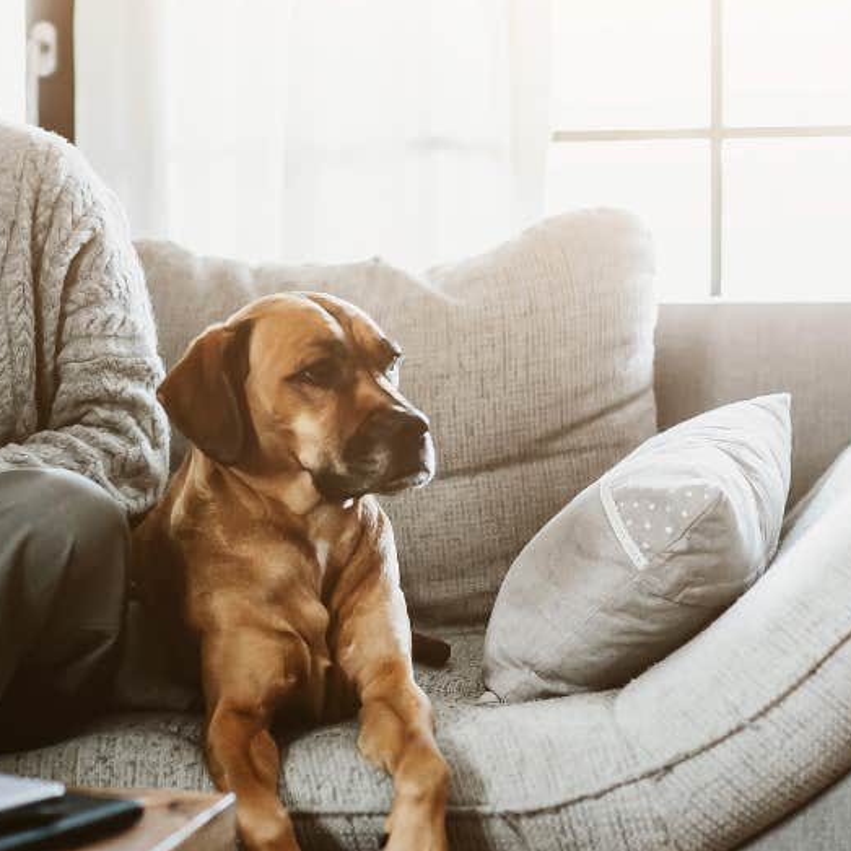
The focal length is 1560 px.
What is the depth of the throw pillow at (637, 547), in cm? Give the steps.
Edge pixels: (484, 684), (791, 433)
Real span ≈ 37.1 cm
Span in the image = √((791 - 484)² + (684 - 433)²) = 397 px
Depth = focal length × real span / span in the image = 1560 × 37.1 / 397 = 145.8 cm
